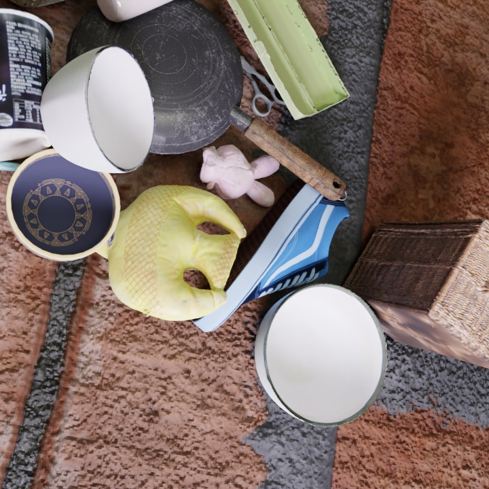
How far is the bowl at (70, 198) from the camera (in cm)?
64.1
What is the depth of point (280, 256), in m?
0.662
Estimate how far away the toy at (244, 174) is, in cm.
72.3
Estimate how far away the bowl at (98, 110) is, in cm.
58.7
